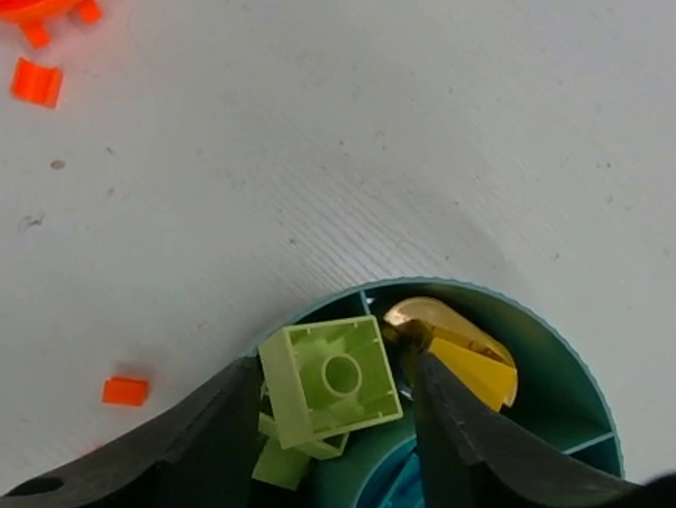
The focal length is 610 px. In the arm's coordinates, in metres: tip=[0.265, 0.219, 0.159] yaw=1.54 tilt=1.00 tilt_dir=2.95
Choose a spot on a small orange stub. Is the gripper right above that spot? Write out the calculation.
Small orange stub: at (34, 84)
Spot straight below the gripper: (318, 367)
Gap right in the picture: about -0.105 m
Gap up in the picture: about 0.119 m
Picture right, in the arm's axes = (cos(yaw), sin(yaw)) = (cos(1.54), sin(1.54)) = (0.031, 1.000)
Picture up, in the arm's axes = (-sin(yaw), cos(yaw)) = (-1.000, 0.031)
Move = gap right * picture right + gap up * picture up = -0.105 * (0.031, 1.000) + 0.119 * (-1.000, 0.031) = (-0.122, -0.101) m
New position = tip + move = (0.265, 0.219) + (-0.122, -0.101) = (0.143, 0.118) m
Length of the move = sqrt((-0.122)^2 + (-0.101)^2) = 0.158 m
Lined up (within 0.02 m)? 0.158 >= 0.02, so no
